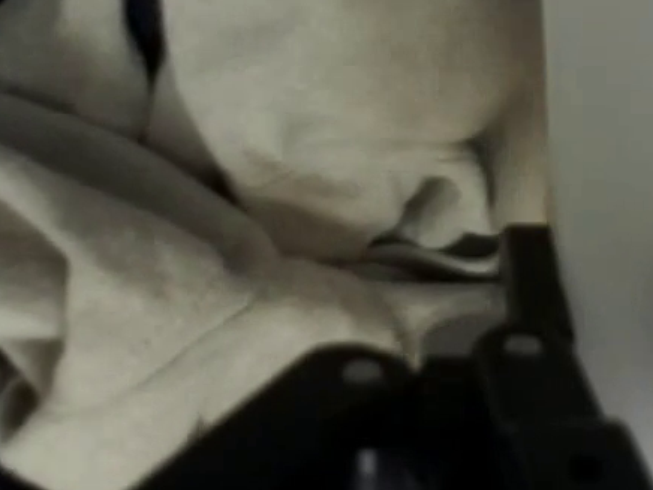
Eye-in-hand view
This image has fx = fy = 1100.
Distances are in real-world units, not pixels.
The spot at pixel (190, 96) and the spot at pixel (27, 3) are 0.06 meters apart.
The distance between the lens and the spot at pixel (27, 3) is 0.32 meters.
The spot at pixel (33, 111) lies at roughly 0.30 meters from the camera.
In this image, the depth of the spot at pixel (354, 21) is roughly 0.28 meters.
